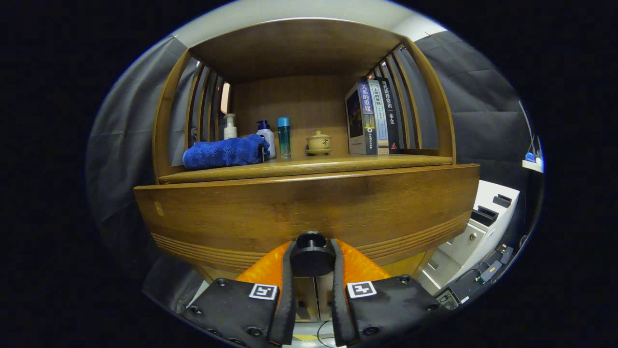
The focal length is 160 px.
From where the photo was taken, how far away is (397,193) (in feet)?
0.478

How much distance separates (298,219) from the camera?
14.6 cm

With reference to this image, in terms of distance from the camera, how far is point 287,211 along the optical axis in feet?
0.470

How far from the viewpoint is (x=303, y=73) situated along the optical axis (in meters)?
0.471

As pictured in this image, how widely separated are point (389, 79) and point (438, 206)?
1.411 ft

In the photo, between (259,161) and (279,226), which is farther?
(259,161)

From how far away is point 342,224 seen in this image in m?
0.149

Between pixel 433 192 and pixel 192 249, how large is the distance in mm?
327

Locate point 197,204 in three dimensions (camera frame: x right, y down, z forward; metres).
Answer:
(-0.127, 0.030, 0.139)

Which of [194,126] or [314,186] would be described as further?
[194,126]

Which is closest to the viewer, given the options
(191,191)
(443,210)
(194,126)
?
(191,191)

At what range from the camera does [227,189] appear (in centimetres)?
13.6

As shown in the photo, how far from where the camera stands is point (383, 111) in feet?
1.196

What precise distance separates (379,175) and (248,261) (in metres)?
0.180

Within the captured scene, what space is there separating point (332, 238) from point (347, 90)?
60.4cm

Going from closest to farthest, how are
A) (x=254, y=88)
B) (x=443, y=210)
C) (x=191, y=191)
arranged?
(x=191, y=191) → (x=443, y=210) → (x=254, y=88)

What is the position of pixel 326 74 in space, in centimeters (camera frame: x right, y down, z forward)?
(5.3, -47.8, 48.6)

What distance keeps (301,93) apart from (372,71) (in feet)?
0.976

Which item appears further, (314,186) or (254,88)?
(254,88)

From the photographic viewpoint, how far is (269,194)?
0.139 meters

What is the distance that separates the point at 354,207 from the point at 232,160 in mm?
240

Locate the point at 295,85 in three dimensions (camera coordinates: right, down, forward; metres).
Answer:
(-0.068, -0.415, 0.498)

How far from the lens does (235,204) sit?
14.0 cm
